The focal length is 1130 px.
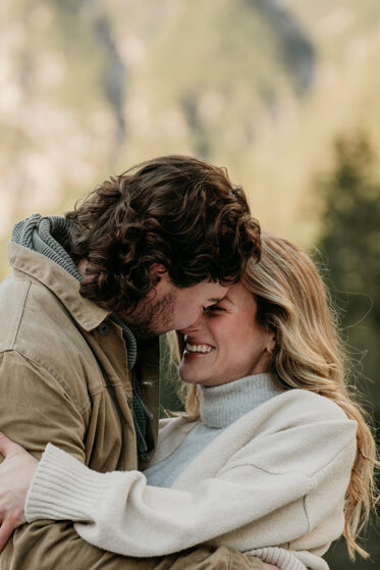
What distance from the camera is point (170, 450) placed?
3.51 meters

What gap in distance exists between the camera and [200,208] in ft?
9.49

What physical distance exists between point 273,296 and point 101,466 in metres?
0.74

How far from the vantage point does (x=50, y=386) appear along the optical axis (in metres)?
2.78

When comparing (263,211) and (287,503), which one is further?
(263,211)

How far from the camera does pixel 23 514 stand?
2.63 metres

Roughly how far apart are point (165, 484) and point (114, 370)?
0.44m

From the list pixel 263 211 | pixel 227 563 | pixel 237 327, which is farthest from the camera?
pixel 263 211

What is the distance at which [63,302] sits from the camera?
2.96m

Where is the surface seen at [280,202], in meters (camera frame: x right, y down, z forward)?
(5.11, -4.63, 64.02)

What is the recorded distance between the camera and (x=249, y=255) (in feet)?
10.2

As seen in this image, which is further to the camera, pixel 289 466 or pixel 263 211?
pixel 263 211

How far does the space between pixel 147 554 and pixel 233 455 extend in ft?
1.73

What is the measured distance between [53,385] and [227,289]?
26.9 inches

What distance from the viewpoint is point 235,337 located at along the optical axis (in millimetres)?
3371

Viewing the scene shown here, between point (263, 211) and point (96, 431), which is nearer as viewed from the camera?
point (96, 431)

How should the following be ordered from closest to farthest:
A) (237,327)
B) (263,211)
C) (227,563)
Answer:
(227,563) → (237,327) → (263,211)

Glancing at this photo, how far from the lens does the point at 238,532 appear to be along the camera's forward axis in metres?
2.82

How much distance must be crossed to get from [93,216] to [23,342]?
44 cm

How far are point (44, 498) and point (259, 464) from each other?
59cm

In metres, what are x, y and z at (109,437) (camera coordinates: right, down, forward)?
(-0.22, 0.41, 3.02)

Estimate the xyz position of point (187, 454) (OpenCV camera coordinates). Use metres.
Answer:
(-0.01, 0.51, 3.40)

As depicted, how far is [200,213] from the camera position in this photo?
290 cm
